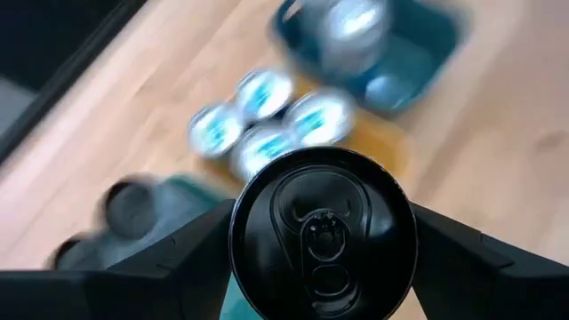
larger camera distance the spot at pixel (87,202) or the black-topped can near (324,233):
the spot at pixel (87,202)
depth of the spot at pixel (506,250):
2.6 inches
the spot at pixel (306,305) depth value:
3.0 inches
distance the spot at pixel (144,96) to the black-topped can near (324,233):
17.8 inches
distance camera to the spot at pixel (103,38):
18.8 inches
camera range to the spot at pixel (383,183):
3.3 inches
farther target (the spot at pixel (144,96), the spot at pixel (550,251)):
the spot at pixel (144,96)
